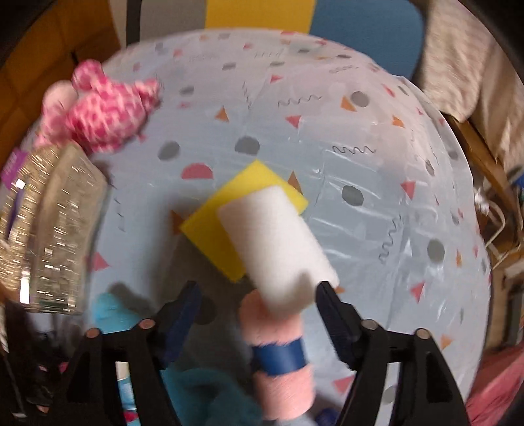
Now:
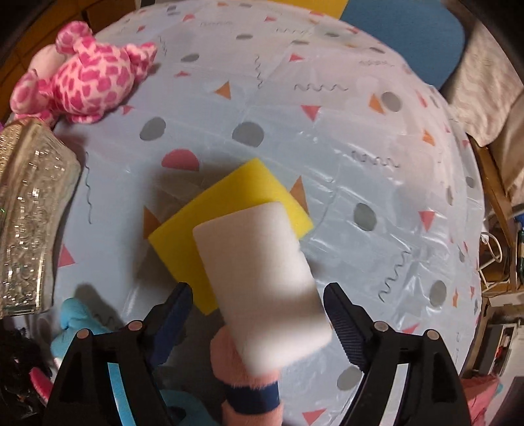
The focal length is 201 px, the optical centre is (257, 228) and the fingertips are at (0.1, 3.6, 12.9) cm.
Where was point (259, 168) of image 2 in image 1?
[260, 167]
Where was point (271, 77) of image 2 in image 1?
[257, 98]
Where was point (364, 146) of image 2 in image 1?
[342, 140]
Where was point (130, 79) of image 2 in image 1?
[142, 111]
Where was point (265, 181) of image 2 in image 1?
[267, 175]
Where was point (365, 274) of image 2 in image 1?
[362, 242]
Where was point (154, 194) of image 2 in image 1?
[178, 200]
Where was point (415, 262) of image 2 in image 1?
[407, 227]
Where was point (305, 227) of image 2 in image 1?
[302, 203]
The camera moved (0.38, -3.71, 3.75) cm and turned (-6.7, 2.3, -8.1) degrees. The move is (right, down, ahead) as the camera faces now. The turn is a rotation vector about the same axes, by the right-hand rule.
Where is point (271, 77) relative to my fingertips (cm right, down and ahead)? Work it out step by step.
Match in image 1: (257, 98)
Lens distortion: too large to triangulate
Depth by eye ≈ 20.6 cm
Right of the camera ≈ 1.8 cm
Down from the camera ≈ -19.6 cm
Offset = (right, down, depth) - fingertips = (1.8, -19.6, 20.6) - (0.1, 3.6, 12.9) = (1.7, -23.2, 7.7) cm
Would the fingertips close on that exact spot? no
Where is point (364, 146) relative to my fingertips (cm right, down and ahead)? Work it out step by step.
Match in image 1: (342, 140)
Lens distortion: significant, but it mostly cancels in the depth
With the camera's turn undone = (342, 140) rotated by (6.7, -2.3, 8.1) degrees = (351, 126)
Disparity in y = 126 - 146 = -20 px
Pixels from centre = 126 - 228 = -102 px
Depth = (focal length × move down - pixels from centre × move ahead) / disparity = (201 × (-3.71) - (-102) × 3.75) / (-20) = (-745.71 - (-382.5)) / (-20) = -363.21 / (-20) = 18.2 cm
Right of the camera ≈ 11.6 cm
Down from the camera ≈ -8.9 cm
Offset = (right, down, depth) - fingertips = (11.6, -8.9, 18.2) - (0.1, 3.6, 12.9) = (11.5, -12.5, 5.3) cm
Would the fingertips close on that exact spot? no
